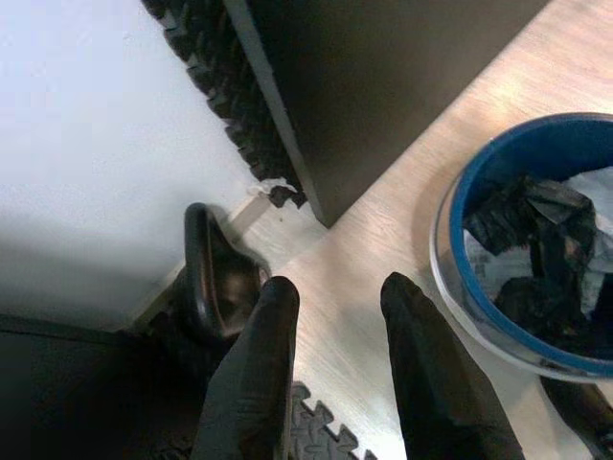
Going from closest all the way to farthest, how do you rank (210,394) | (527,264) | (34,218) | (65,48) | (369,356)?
(210,394), (65,48), (34,218), (527,264), (369,356)

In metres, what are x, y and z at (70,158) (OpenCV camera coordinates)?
(-0.261, -0.075, 0.421)

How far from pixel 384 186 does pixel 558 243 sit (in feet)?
1.131

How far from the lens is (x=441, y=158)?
758 millimetres

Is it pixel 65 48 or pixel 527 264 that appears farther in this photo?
pixel 527 264

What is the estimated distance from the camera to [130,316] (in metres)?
0.699

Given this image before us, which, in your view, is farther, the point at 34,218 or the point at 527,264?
the point at 527,264

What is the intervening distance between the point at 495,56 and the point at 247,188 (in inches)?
22.81

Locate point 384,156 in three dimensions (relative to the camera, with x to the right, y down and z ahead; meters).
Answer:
(0.134, -0.130, 0.714)

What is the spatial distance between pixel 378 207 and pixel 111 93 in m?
0.489

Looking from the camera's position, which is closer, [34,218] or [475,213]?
[34,218]

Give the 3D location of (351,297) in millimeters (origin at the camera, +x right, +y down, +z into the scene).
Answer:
(71, 124, 699)

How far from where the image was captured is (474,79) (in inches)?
31.44

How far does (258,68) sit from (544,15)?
761 millimetres

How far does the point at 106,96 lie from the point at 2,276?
24.9 cm

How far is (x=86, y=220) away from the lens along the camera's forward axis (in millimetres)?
494

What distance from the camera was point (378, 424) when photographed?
62.6cm

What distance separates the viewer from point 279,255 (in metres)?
0.746

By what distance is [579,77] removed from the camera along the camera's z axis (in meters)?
0.760

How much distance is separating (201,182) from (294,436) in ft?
1.427

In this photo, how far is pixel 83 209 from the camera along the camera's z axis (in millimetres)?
479

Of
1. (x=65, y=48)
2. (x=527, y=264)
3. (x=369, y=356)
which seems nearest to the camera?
(x=65, y=48)

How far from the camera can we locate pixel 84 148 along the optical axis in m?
0.425
